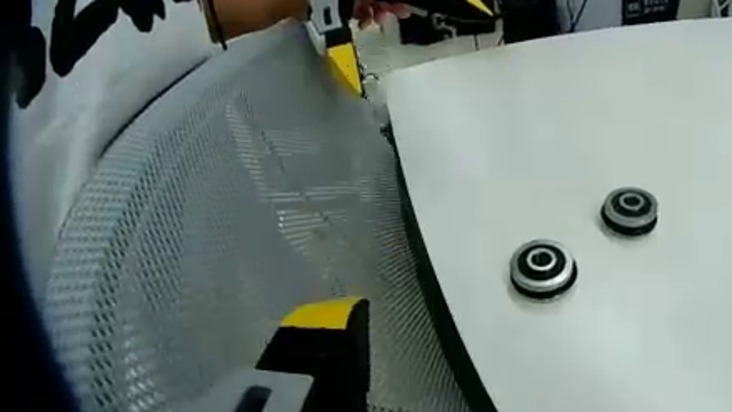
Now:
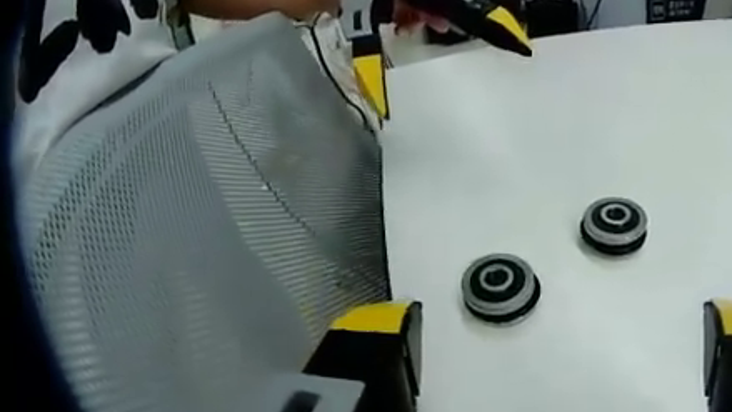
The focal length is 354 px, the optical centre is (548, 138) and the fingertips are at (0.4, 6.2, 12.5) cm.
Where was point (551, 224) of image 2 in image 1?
[573, 212]
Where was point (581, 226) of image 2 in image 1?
[601, 210]
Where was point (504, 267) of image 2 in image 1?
[547, 251]
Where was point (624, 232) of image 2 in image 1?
[639, 216]
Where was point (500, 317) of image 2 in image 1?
[544, 294]
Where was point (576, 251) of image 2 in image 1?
[597, 231]
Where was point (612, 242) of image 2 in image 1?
[629, 225]
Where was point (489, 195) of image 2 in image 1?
[514, 187]
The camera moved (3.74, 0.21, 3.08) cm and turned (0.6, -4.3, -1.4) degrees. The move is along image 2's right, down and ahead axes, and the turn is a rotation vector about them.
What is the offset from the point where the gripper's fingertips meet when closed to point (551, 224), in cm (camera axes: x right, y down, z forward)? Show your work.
Same point in image 1: (573, 212)
Lens distortion: small
Without the rotation = (573, 212) rotated by (-0.6, 4.3, 1.4) degrees = (598, 217)
Shift in x = 598 − 551 = 47 px
Pixels from centre = 598 − 548 = 50 px
Depth = (focal length × move right − pixels from centre × move ahead) ÷ shift = (354 × 3.74 − 50 × 3.08) ÷ 47 = (1323.96 − 154) ÷ 47 = 1169.96 ÷ 47 = 24.9 cm
Right of the camera = (x − centre x) × depth ÷ focal length = (551 − 548) × 24.9 ÷ 354 = 0.2 cm
Down from the camera = (y − centre y) × depth ÷ focal length = (224 − 138) × 24.9 ÷ 354 = 6.0 cm
Offset = (right, down, depth) − fingertips = (0.2, 6.0, 24.9) − (0.4, 6.2, 12.5) = (-0.2, -0.2, 12.4) cm
Between the fingers? no
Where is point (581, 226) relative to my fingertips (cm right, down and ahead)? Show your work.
Same point in image 1: (601, 210)
Lens distortion: small
Without the rotation = (601, 210) rotated by (-0.6, 4.3, 1.4) degrees = (627, 217)
Shift in x = 627 − 581 = 46 px
Pixels from centre = 627 − 548 = 79 px
Depth = (focal length × move right − pixels from centre × move ahead) ÷ shift = (354 × 3.74 − 79 × 3.08) ÷ 46 = (1323.96 − 243.32) ÷ 46 = 1080.64 ÷ 46 = 23.5 cm
Right of the camera = (x − centre x) × depth ÷ focal length = (581 − 548) × 23.5 ÷ 354 = 2.2 cm
Down from the camera = (y − centre y) × depth ÷ focal length = (226 − 138) × 23.5 ÷ 354 = 5.8 cm
Offset = (right, down, depth) − fingertips = (2.2, 5.8, 23.5) − (0.4, 6.2, 12.5) = (1.8, -0.4, 11.0) cm
Between the fingers? no
